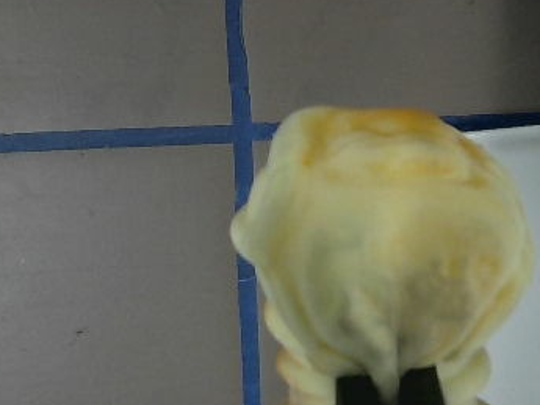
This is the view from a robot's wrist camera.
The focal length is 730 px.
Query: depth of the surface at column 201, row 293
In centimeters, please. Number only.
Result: 41.4
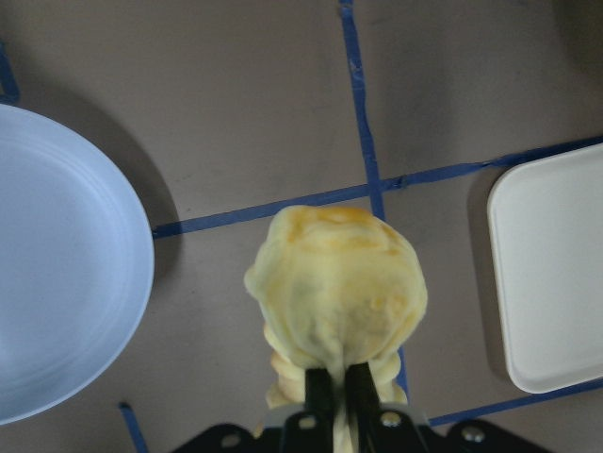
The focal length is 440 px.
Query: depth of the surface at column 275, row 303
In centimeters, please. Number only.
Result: 15.5
